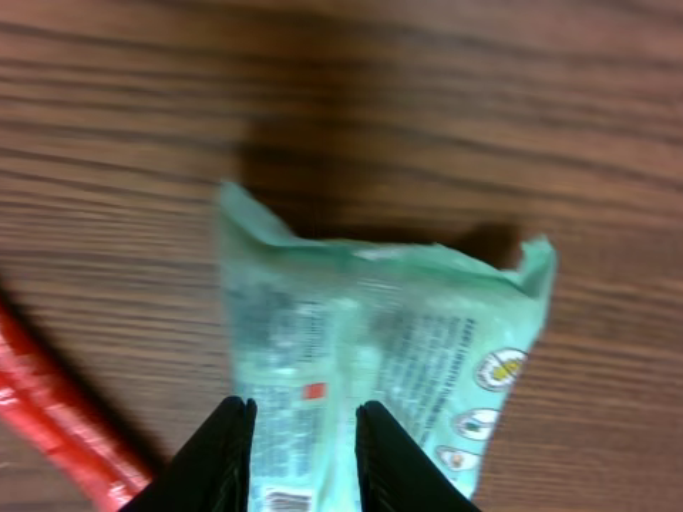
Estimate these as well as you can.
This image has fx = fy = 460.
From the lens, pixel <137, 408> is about 149 millimeters away.
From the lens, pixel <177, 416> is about 150 millimeters away.
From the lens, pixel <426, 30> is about 105 millimeters away.
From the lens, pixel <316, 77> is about 108 millimeters away.
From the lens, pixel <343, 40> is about 105 millimeters away.
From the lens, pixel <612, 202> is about 124 millimeters away.
